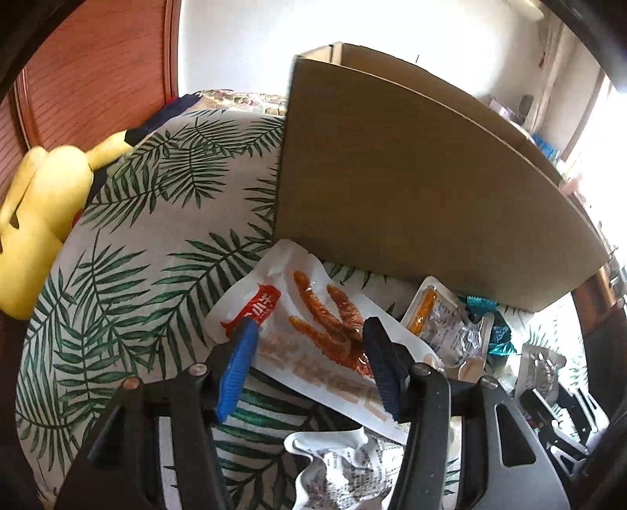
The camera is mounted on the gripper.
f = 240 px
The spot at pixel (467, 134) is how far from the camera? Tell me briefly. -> The depth is 0.071 m.
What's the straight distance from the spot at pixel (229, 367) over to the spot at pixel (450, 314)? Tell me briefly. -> Around 0.141 m.
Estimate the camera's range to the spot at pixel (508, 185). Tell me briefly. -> The depth is 0.082 m.
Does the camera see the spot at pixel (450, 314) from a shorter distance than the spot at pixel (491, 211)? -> No.
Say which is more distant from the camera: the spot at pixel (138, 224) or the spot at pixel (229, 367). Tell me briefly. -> The spot at pixel (138, 224) is deeper.
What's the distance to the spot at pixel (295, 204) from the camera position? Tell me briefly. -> It's 0.126 m away.
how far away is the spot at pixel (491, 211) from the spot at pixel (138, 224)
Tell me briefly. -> Just about 0.236 m.
